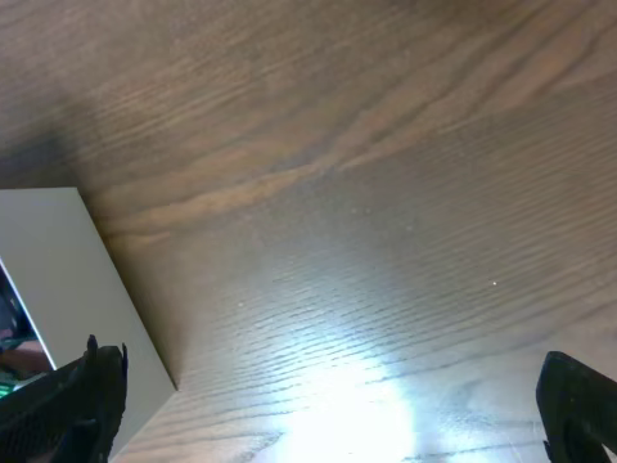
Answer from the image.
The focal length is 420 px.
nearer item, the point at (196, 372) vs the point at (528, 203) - The point at (528, 203)
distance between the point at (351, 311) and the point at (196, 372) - 0.140 m
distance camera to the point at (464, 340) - 0.303 m
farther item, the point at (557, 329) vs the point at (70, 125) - The point at (70, 125)
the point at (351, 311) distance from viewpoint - 0.316 m
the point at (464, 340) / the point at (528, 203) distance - 0.109 m
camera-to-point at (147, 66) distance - 0.322 m
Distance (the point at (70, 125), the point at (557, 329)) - 0.404 m
